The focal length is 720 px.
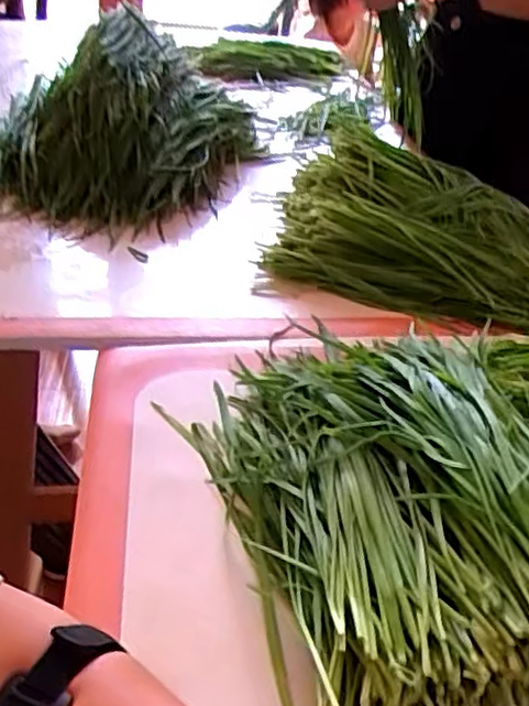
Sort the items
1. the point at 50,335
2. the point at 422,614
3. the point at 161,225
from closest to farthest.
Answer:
the point at 422,614, the point at 50,335, the point at 161,225

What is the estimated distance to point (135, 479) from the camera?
0.49 m

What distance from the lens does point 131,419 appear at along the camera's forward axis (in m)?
0.54

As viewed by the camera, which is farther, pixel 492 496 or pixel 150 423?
pixel 150 423

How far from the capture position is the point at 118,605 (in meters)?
0.42

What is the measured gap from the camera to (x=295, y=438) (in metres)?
0.51

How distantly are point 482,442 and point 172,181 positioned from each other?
20.63 inches

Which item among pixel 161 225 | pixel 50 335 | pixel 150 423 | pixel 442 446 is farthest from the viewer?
pixel 161 225

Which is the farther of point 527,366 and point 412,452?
point 527,366

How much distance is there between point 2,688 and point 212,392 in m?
0.30

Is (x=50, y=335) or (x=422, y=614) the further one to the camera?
(x=50, y=335)

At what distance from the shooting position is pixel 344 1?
187.5cm

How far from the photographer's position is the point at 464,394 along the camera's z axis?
453 millimetres

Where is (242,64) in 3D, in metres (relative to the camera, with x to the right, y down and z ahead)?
(-0.039, -0.512, 1.283)

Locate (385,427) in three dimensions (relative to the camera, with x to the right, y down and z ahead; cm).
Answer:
(7.4, 4.6, 44.1)

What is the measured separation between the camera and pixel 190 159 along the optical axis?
2.715 feet

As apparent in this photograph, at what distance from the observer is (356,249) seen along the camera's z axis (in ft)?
2.36

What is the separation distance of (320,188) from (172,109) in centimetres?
23.2

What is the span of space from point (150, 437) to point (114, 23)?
0.63 meters

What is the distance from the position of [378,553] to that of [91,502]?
199mm

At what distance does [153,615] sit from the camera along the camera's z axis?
41.8 cm

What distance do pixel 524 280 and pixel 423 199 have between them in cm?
13.1

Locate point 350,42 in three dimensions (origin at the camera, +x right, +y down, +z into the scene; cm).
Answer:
(22.7, -82.3, 192.6)
